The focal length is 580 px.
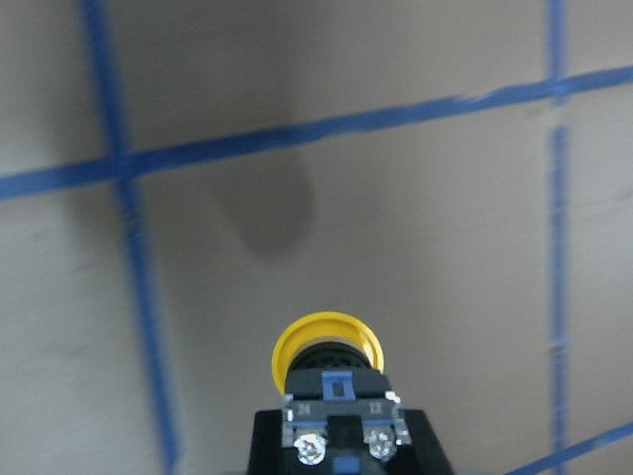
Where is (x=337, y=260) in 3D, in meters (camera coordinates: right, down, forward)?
(0.011, 0.012, 0.308)

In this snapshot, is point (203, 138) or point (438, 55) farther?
point (438, 55)

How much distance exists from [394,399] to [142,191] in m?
0.16

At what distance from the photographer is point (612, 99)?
0.35 metres

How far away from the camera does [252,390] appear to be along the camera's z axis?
0.996ft

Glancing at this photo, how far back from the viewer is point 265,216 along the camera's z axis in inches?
11.34

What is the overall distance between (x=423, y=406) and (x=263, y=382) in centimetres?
10.2

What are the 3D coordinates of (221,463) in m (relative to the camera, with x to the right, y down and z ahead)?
(-0.050, 0.119, 0.304)

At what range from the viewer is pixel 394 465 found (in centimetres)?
13.9

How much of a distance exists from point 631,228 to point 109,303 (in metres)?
0.32

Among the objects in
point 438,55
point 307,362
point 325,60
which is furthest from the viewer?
point 438,55

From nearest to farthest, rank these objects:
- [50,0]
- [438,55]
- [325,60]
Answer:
[50,0]
[325,60]
[438,55]

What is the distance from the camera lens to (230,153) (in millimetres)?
276

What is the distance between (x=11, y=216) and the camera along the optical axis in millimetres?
246

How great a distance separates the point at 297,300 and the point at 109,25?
0.517ft

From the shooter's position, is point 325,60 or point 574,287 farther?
point 574,287

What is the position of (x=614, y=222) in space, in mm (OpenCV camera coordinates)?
(188, -9, 373)

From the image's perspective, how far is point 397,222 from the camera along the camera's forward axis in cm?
31.6

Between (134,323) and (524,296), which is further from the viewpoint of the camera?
(524,296)

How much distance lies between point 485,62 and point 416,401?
0.642ft

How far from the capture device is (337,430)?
140mm

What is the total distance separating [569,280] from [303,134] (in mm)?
199

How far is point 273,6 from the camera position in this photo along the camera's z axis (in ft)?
0.89
